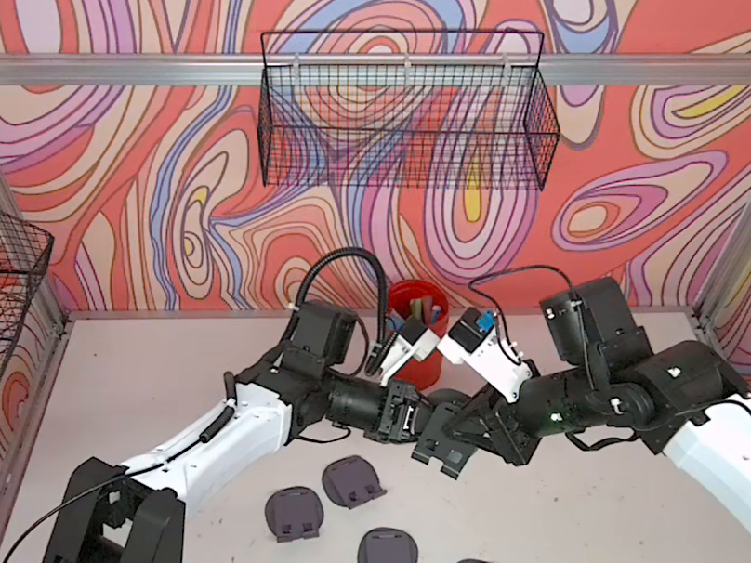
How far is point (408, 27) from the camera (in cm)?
90.0
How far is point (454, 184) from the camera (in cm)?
108.5
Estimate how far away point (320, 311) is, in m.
0.720
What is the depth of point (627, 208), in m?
1.117
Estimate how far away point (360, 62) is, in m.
0.889
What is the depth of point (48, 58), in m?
0.899
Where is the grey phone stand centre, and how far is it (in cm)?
(388, 557), 92.4 cm
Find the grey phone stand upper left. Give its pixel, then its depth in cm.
(349, 480), 99.8 cm
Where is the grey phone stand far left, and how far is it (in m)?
(295, 513), 0.969 m
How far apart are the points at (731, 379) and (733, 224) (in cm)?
75.0
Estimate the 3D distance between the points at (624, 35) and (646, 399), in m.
0.628
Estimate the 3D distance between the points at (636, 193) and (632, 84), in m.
0.190
